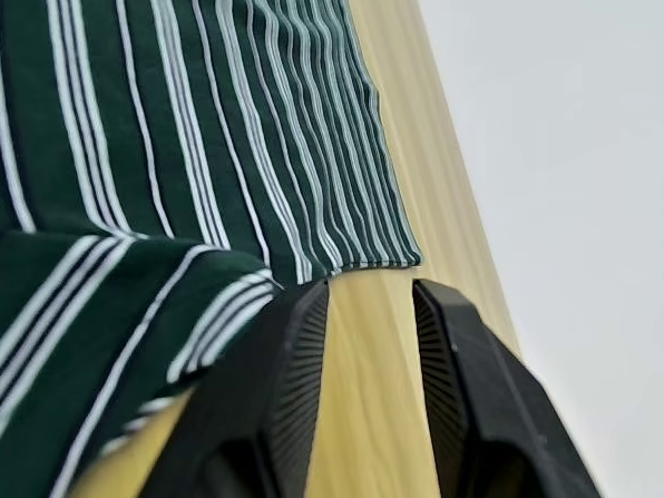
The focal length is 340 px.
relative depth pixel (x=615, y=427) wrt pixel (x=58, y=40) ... 0.40 m
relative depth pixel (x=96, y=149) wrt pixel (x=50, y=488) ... 0.04 m
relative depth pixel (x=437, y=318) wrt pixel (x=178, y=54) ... -0.10 m
